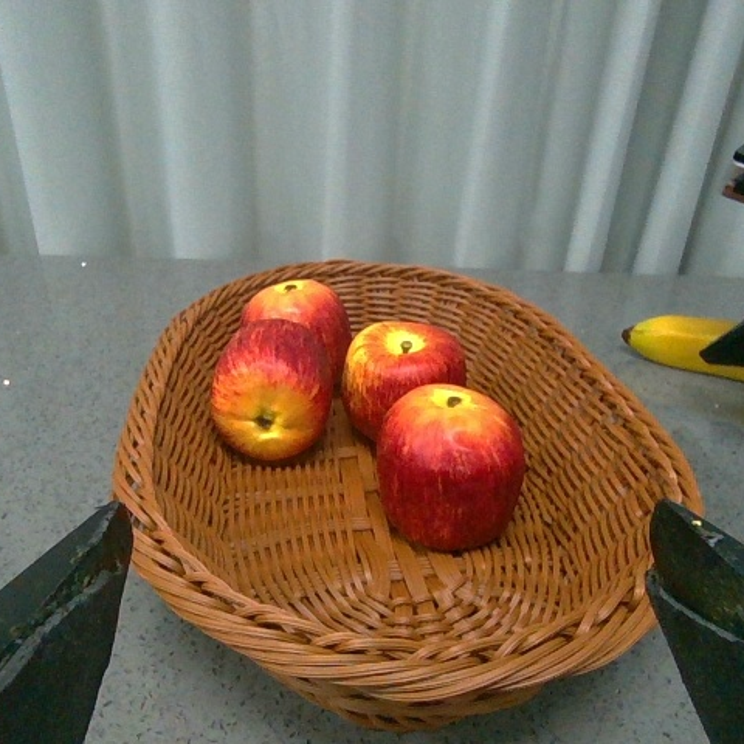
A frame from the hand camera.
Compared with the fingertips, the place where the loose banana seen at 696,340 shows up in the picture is higher.
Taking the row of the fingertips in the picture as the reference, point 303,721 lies below it.
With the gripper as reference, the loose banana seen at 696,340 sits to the right.
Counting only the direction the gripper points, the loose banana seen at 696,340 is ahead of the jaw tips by 33.1 centimetres.
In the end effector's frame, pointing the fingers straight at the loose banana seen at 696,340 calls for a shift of 26.7 centimetres right and 13.2 centimetres down.
